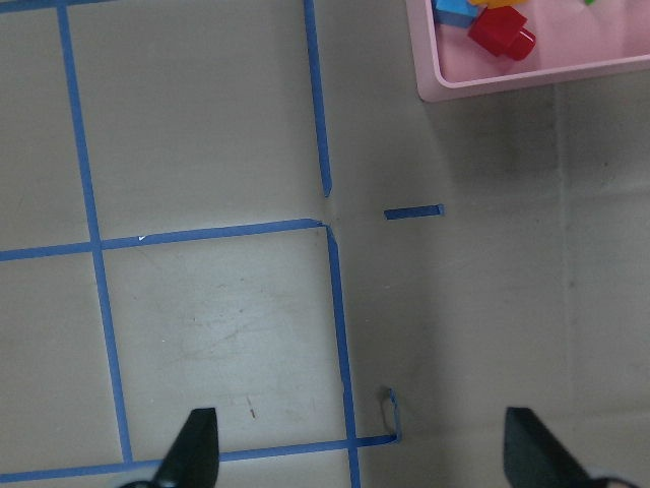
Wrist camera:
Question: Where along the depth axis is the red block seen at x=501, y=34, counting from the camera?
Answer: 0.440 m

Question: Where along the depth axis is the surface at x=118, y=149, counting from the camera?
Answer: 0.471 m

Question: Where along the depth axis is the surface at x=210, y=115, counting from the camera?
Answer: 0.469 m

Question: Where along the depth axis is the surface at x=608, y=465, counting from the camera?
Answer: 0.510 m

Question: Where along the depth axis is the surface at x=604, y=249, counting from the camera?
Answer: 0.487 m

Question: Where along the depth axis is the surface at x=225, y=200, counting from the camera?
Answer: 0.478 m

